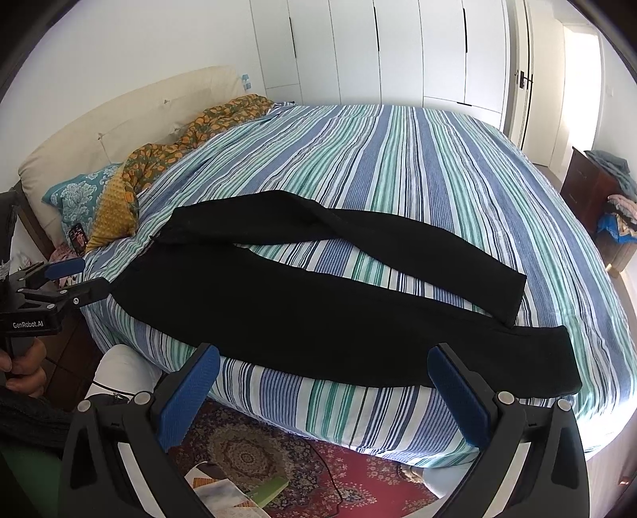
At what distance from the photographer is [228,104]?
1130mm

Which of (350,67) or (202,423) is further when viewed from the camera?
(350,67)

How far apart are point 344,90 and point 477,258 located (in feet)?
7.261

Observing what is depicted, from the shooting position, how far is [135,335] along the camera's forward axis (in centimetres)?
37.7

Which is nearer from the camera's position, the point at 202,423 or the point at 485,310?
the point at 485,310

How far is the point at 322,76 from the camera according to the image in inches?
69.57

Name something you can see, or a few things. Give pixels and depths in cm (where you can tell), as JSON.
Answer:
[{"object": "cream headboard", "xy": [120, 132]}, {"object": "pants", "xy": [303, 315], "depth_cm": 34.6}, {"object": "red patterned rug", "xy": [303, 458], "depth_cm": 56.2}]

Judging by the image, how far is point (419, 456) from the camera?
246 millimetres

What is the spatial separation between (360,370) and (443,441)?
152 mm

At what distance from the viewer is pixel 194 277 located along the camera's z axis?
1.394ft

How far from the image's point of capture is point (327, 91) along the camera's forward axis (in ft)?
6.179

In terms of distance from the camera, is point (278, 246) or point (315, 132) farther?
point (315, 132)

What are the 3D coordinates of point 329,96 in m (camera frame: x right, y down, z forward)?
(0.072, -1.681, 1.922)

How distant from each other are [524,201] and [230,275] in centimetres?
78.5

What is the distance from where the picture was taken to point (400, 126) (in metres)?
0.974

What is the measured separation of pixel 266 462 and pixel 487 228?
33.76 inches

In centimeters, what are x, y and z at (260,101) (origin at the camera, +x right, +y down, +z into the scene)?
(-44.2, -122.2, 141.3)

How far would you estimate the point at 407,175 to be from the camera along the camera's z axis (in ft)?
2.016
